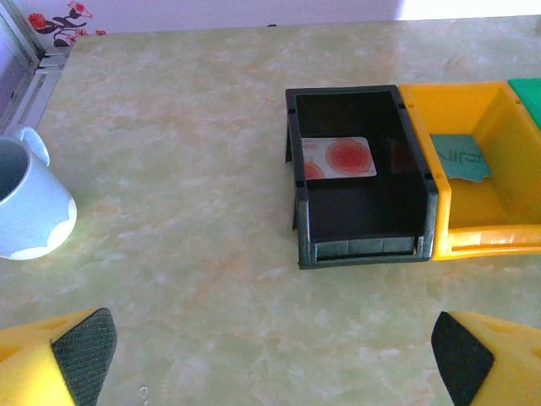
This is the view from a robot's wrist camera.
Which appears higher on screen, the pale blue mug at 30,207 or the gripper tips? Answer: In the frame, the pale blue mug at 30,207 appears higher than the gripper tips.
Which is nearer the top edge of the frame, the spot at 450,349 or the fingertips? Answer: The fingertips are closer to the top edge than the spot at 450,349.
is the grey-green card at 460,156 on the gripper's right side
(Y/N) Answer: Y
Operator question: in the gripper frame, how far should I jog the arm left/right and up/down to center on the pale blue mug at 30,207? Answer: The alignment correction needed for the pale blue mug at 30,207 in the gripper's own frame is 21.3 cm to the left and 7.0 cm down.
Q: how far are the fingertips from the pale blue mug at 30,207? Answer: The gap is 28.4 cm.
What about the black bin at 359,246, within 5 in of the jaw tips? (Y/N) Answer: N
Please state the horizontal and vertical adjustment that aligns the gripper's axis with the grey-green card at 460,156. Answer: Move 21.3 cm to the right and 6.7 cm down.
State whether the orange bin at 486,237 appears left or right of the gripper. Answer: Right, that's it.
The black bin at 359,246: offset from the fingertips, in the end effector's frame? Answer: The fingertips will meet the black bin at 359,246 after a gripper-frame move of 7.6 cm to the right, 10.7 cm down and 17.4 cm forward.
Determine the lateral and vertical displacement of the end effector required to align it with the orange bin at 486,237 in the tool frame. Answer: The sideways and vertical offset from the gripper's axis to the orange bin at 486,237 is 19.0 cm to the right and 9.9 cm down.
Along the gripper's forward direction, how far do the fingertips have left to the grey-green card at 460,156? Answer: The grey-green card at 460,156: 29.4 cm.
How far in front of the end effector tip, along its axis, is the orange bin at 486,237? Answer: Approximately 17.9 cm.
